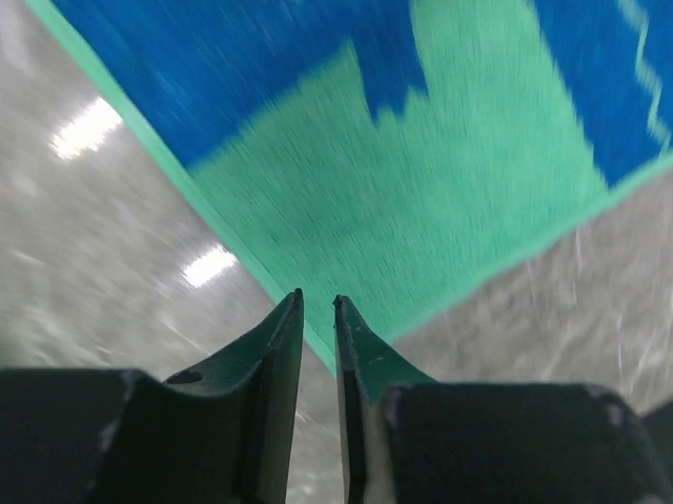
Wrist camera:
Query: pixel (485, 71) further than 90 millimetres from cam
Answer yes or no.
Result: Yes
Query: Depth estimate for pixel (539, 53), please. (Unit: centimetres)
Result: 16.6 centimetres
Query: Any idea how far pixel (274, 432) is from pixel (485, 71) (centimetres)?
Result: 15.5 centimetres
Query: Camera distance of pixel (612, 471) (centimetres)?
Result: 2.9 centimetres
